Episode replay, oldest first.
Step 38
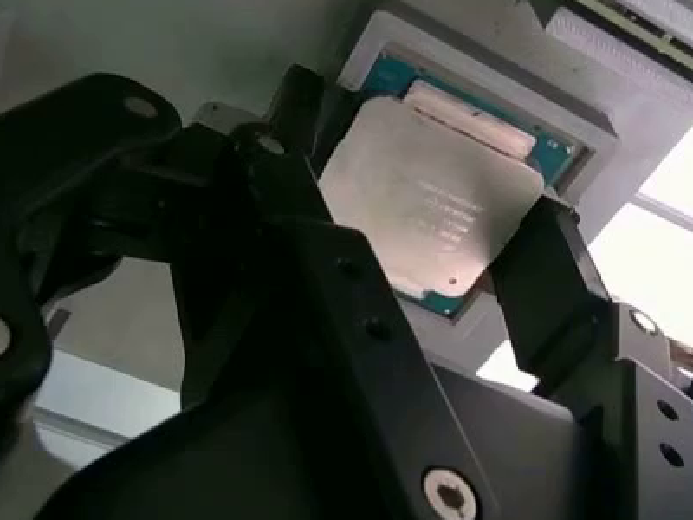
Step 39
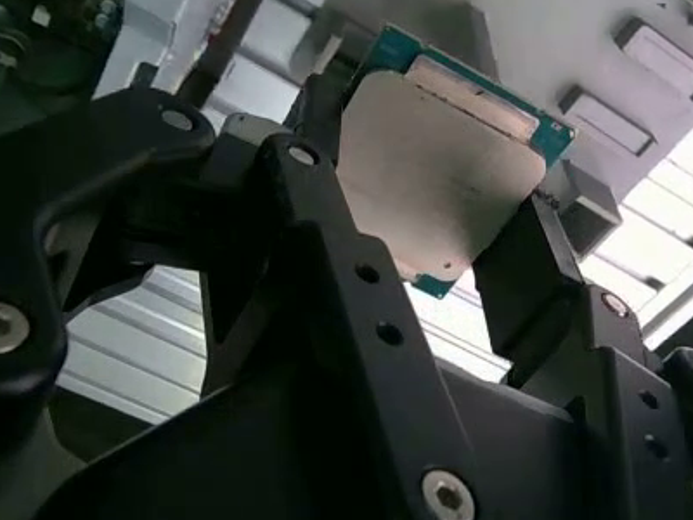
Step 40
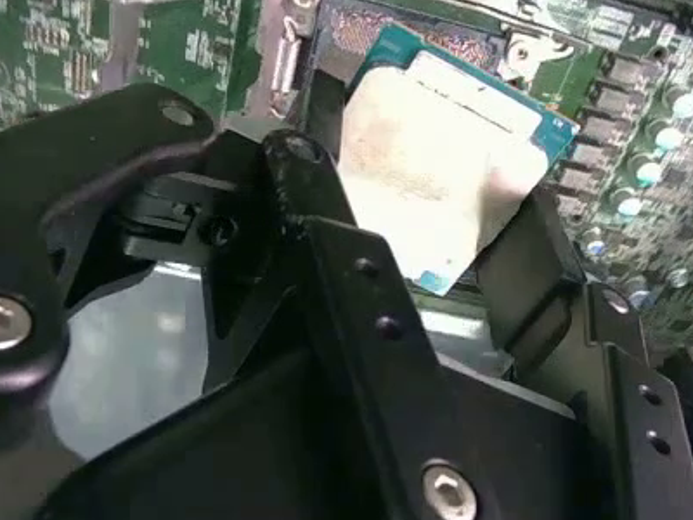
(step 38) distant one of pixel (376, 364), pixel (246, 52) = pixel (246, 52)
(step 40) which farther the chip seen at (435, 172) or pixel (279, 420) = chip seen at (435, 172)
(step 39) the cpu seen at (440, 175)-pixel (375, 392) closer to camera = pixel (375, 392)
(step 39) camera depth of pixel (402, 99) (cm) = 13.3
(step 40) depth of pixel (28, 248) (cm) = 7.3
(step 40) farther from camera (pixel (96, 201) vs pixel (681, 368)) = pixel (681, 368)
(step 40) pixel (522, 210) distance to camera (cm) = 14.9
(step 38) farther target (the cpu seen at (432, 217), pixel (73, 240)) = cpu seen at (432, 217)
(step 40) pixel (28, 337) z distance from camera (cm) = 6.5
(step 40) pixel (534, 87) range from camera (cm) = 22.1
